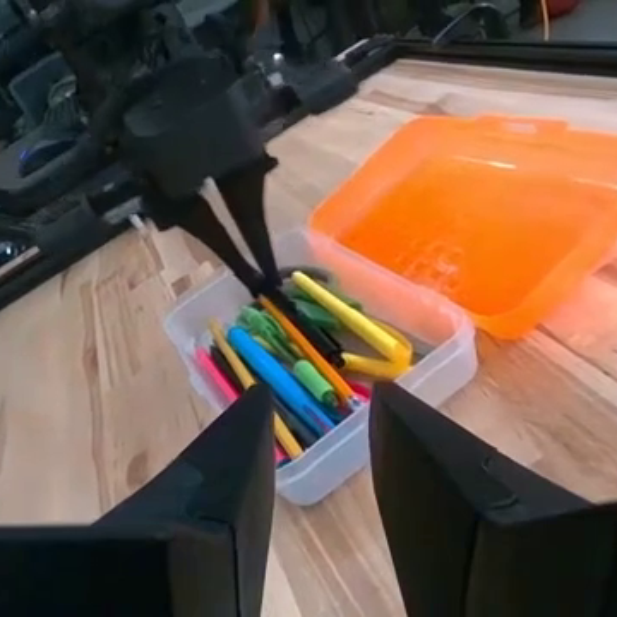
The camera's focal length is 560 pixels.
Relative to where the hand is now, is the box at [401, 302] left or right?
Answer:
Going by the photo, right.
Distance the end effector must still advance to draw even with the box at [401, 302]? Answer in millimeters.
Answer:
Roughly 215 mm.
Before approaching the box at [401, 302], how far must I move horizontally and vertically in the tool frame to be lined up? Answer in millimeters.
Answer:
Move the gripper 69 mm right and 56 mm down.
